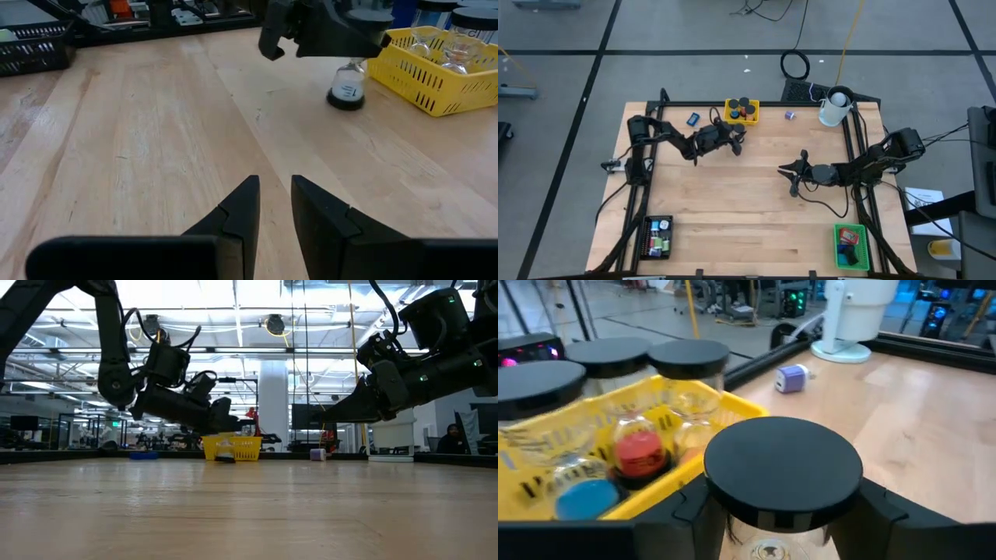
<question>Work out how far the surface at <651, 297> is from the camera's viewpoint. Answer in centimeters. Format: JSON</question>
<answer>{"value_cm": 498}</answer>
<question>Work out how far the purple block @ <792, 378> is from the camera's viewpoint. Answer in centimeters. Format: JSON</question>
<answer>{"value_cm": 31}</answer>
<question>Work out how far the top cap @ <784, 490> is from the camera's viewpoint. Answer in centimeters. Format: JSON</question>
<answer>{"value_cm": 7}</answer>
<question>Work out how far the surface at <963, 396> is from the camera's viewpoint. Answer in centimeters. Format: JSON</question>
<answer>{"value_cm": 32}</answer>
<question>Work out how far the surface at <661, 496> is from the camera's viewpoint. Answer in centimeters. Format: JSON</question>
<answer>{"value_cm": 12}</answer>
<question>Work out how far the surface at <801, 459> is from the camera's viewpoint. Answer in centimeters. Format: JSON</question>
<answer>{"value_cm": 8}</answer>
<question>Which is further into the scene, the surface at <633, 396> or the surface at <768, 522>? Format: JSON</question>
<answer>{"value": "surface at <633, 396>"}</answer>
